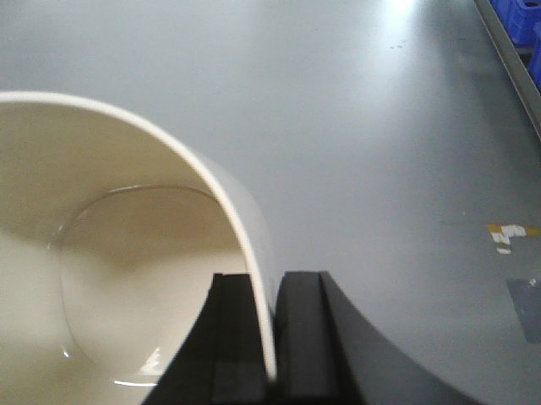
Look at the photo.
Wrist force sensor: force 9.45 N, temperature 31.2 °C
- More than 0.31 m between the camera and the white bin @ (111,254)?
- No.
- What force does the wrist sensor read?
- 9.45 N
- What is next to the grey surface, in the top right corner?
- Blue plastic crates or bins
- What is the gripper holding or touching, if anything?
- The rim of a cream-coloured container
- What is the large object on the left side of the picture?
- A cream-coloured round container
